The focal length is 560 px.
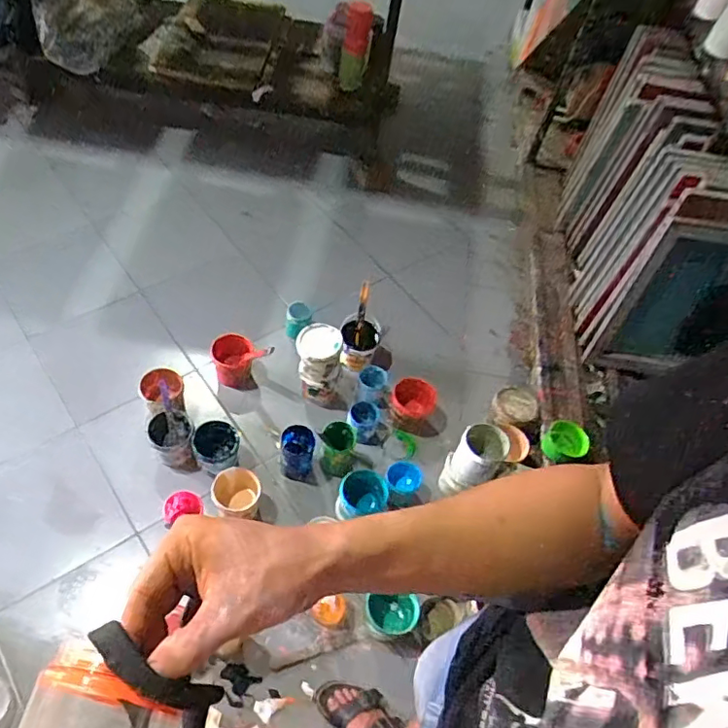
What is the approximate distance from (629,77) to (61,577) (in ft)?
6.621

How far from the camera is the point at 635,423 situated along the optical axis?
1.677 meters

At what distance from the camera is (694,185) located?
148.8cm

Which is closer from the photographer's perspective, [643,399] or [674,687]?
[674,687]

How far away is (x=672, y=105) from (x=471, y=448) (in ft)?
3.329

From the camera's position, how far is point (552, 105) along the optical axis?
1.940 meters

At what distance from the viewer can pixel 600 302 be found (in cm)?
184.5

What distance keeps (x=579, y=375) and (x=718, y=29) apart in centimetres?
85.8

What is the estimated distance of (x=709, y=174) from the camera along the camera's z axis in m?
1.479

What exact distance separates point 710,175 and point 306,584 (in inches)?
60.22

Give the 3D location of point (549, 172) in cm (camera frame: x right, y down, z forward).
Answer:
(54.4, -56.2, 187.2)

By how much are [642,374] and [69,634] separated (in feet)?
5.678

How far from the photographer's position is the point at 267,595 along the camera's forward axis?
28.9 cm

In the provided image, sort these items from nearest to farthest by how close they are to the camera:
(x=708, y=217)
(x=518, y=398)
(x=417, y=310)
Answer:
1. (x=708, y=217)
2. (x=518, y=398)
3. (x=417, y=310)

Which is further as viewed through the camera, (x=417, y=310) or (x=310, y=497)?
(x=417, y=310)

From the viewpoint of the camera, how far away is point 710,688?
0.225m

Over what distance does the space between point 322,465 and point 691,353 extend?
1.057 metres

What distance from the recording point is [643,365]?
1.717 metres

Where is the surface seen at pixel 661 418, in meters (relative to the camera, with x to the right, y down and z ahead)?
(0.803, 0.167, 1.641)

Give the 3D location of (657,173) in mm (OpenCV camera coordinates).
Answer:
(716, -457, 1573)

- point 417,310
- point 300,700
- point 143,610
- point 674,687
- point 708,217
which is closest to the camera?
point 674,687

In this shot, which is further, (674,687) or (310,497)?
(310,497)

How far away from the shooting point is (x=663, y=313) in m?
1.632
